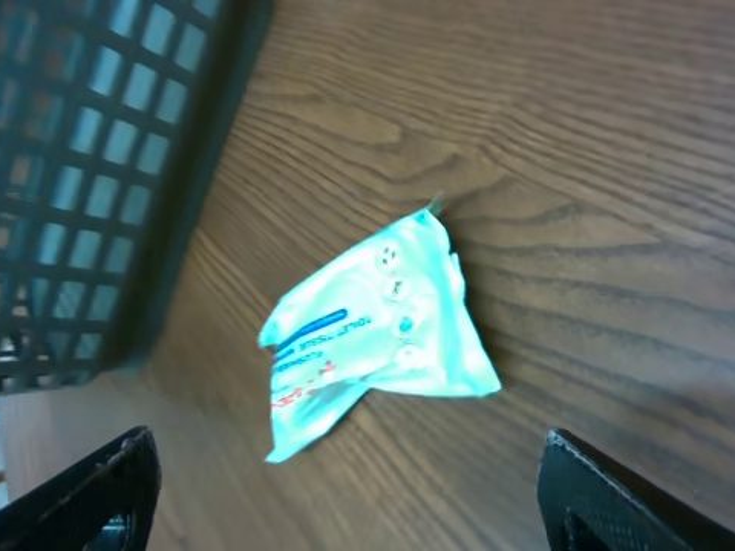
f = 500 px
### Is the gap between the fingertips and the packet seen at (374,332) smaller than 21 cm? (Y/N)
Y.

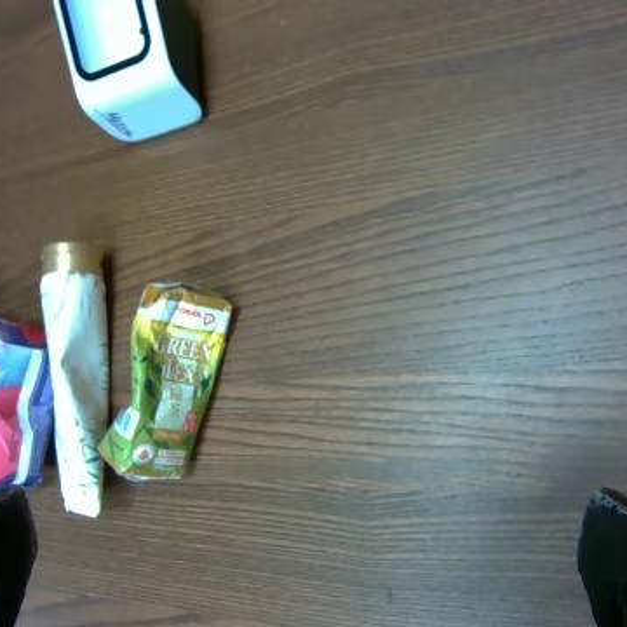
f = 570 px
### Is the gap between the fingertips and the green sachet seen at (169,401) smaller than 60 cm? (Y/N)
Y.

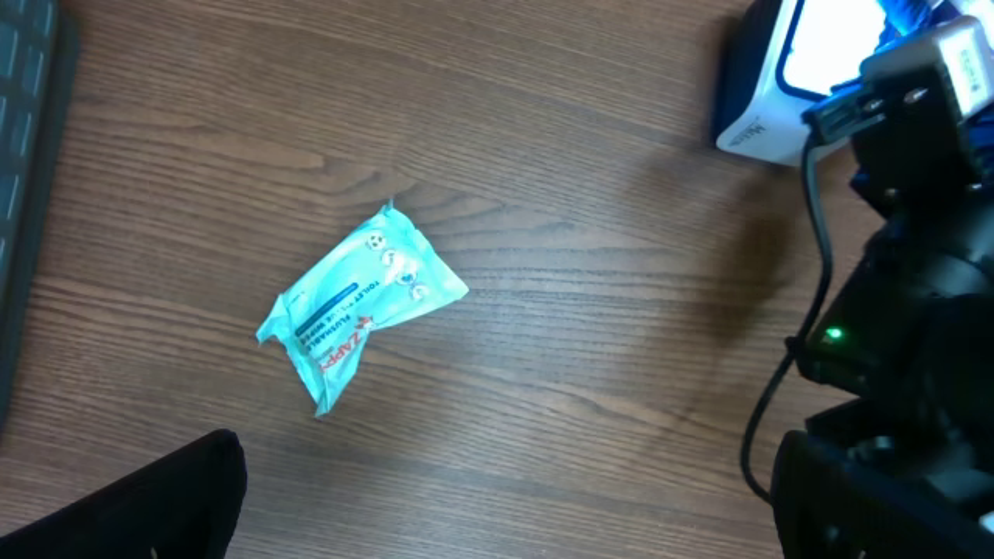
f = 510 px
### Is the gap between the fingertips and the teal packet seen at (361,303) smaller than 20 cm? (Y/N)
N.

